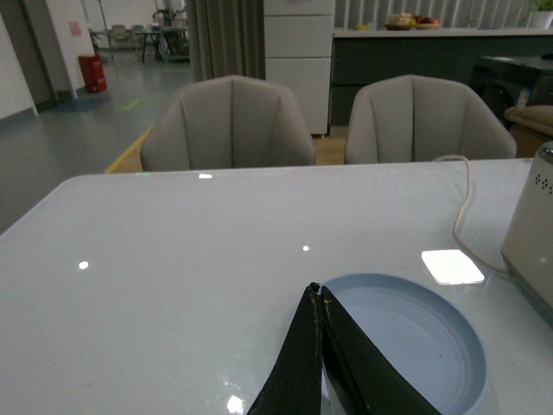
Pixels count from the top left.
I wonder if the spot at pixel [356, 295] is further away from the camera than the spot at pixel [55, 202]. no
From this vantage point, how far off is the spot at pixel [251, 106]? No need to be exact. 100 cm
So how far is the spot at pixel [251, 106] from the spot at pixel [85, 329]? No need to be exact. 75 cm
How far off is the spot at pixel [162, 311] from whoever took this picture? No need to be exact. 44 cm
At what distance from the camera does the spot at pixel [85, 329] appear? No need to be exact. 42 cm
